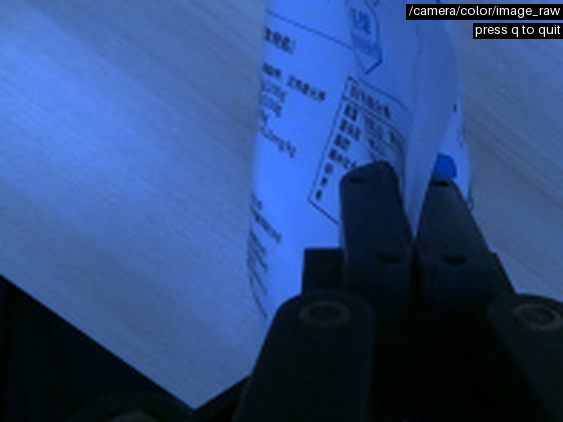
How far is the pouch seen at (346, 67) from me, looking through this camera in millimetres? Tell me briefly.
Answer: About 123 mm from the camera.
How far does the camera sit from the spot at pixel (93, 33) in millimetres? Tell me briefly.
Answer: 231 mm from the camera.
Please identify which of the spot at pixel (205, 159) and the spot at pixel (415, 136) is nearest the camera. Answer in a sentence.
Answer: The spot at pixel (415, 136) is nearer the lens.
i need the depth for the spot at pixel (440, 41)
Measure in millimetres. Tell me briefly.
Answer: Roughly 91 mm.
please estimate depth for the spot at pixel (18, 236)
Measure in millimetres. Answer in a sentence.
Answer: Its depth is about 247 mm.
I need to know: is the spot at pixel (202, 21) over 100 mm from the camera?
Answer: yes
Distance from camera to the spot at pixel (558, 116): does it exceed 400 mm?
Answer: no
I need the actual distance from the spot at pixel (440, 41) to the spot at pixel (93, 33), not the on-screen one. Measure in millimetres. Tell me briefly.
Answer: Best guess: 172 mm.
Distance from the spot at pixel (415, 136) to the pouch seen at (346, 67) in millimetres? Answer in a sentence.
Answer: It's about 31 mm.
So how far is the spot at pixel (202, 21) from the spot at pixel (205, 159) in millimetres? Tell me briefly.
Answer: About 49 mm.
